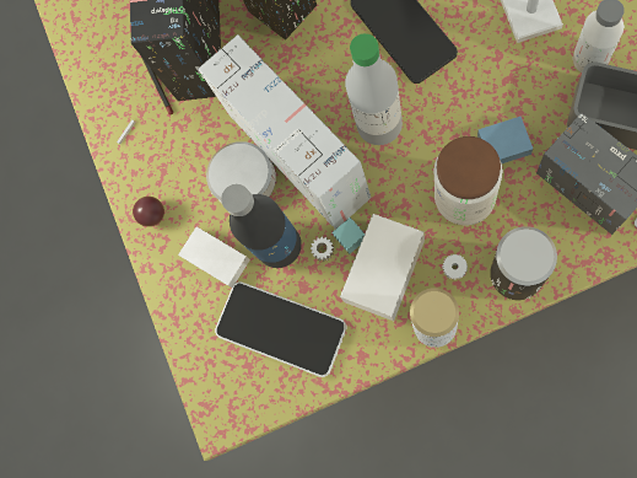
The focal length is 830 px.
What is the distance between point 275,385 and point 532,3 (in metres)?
0.582

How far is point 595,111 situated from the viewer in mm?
1046

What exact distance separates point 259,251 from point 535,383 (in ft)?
3.519

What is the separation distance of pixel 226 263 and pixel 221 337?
0.092 metres

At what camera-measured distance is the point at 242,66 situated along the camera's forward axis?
0.962m

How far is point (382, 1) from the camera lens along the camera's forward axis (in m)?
1.114

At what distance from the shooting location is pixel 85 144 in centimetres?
210.6

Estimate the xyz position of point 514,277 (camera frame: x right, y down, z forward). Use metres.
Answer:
(0.214, 0.042, 0.898)

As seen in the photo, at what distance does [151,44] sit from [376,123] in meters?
0.278

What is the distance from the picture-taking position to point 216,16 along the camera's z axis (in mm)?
1132

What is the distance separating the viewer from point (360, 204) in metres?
1.053

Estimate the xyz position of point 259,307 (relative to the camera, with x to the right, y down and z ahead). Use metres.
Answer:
(-0.073, 0.086, 1.048)

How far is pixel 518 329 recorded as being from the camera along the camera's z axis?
6.096 ft

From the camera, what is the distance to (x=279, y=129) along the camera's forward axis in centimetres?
93.9

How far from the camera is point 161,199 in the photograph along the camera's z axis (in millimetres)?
1107

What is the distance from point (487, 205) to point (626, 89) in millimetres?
254

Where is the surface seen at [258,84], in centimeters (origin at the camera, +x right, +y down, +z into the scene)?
(-6.9, -17.7, 95.4)
